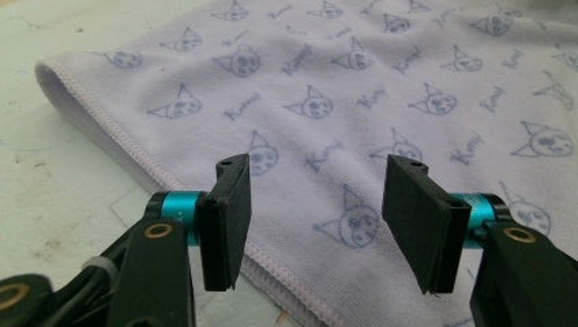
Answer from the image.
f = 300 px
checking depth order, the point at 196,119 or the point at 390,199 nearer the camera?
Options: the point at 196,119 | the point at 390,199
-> the point at 390,199
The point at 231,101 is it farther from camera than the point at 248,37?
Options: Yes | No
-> No
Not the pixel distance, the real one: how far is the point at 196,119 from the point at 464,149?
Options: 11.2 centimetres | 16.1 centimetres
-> 16.1 centimetres
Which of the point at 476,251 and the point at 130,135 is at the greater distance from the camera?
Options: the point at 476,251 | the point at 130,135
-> the point at 130,135
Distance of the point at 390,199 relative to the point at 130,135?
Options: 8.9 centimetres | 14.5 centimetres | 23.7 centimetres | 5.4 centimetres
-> 14.5 centimetres
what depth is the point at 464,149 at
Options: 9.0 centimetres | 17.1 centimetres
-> 17.1 centimetres
